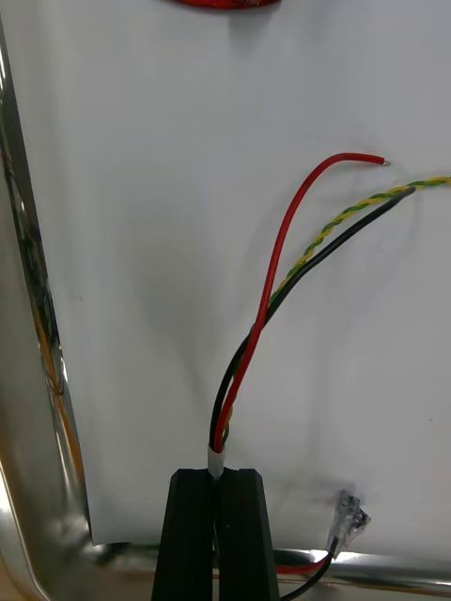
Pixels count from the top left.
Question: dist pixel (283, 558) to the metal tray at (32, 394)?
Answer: approx. 13.1 cm

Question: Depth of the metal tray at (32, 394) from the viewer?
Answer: approx. 13.0 cm

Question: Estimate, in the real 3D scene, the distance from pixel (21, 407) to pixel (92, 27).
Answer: approx. 11.8 cm

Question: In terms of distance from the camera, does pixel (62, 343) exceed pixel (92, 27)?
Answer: yes

